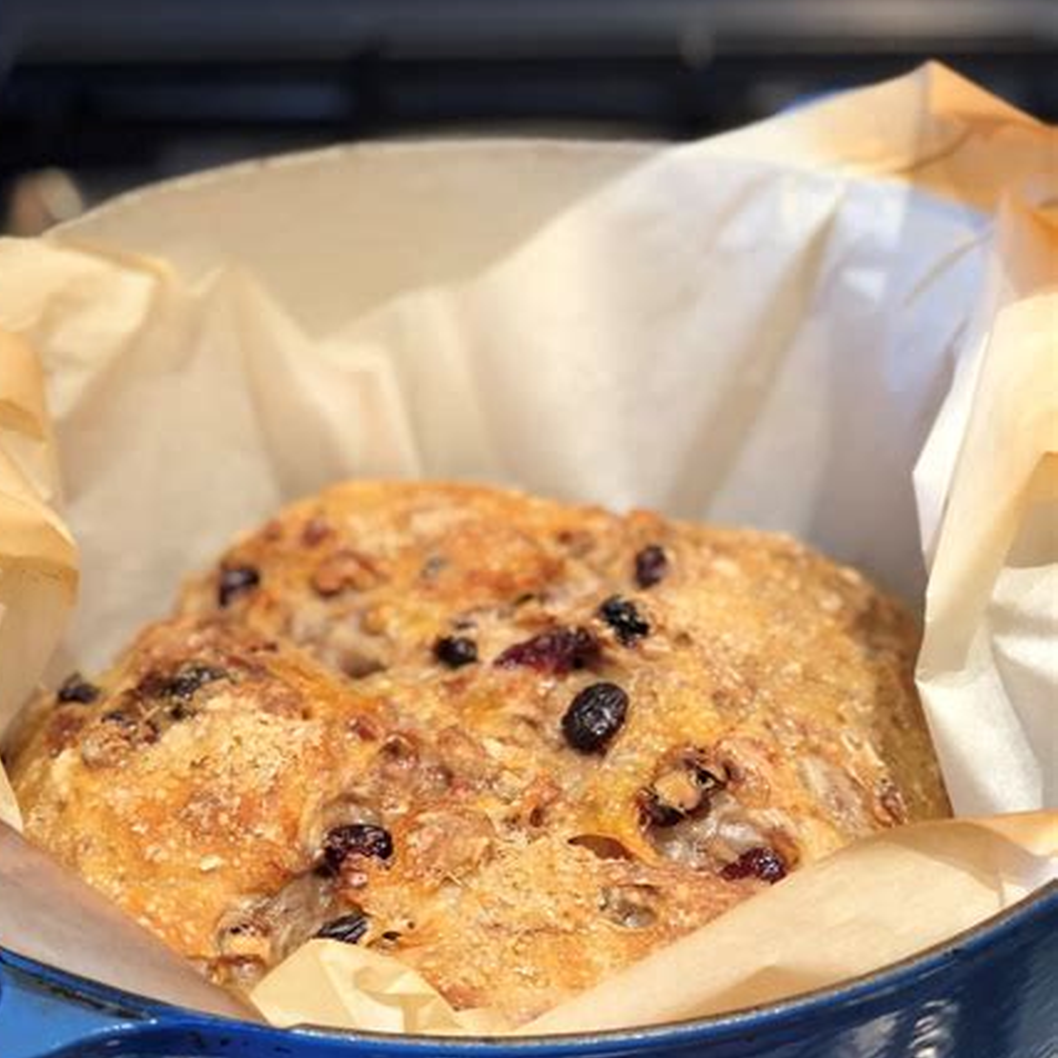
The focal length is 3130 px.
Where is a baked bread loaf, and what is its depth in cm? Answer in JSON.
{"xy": [479, 737], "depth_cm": 66.1}
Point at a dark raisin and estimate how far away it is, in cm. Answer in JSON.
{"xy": [551, 652], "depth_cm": 67.6}
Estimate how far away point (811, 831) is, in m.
0.646
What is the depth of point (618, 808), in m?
0.644
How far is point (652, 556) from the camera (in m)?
0.711
